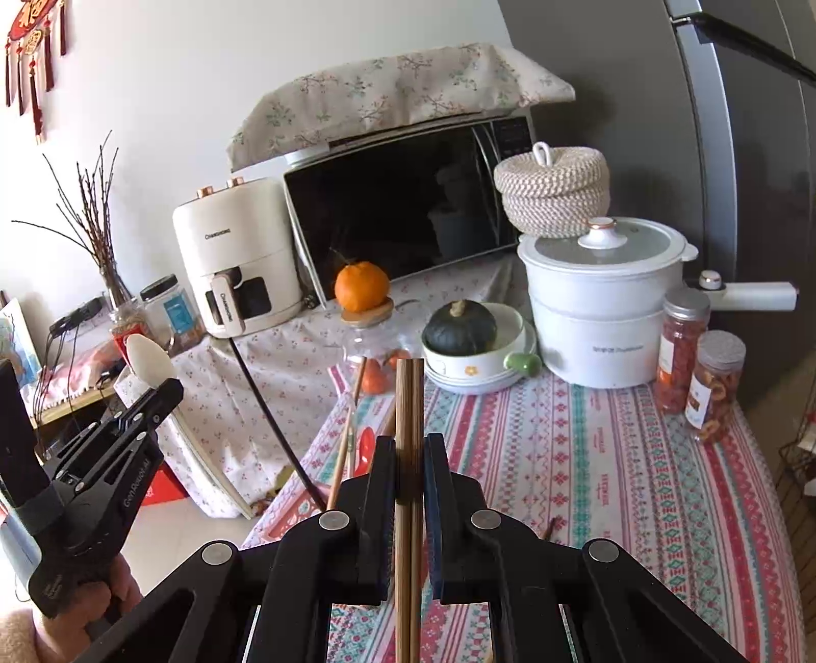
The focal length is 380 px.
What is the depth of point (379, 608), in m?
0.292
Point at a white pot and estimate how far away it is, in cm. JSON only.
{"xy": [599, 286], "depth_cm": 38.3}
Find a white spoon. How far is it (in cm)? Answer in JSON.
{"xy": [151, 364], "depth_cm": 22.3}
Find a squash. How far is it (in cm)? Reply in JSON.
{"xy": [463, 328], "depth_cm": 51.7}
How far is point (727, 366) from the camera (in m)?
0.279
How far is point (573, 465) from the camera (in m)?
0.383
